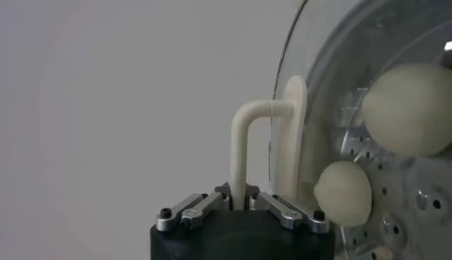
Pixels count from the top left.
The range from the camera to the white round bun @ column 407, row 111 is 172 mm.
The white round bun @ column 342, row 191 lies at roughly 260 mm from the camera.
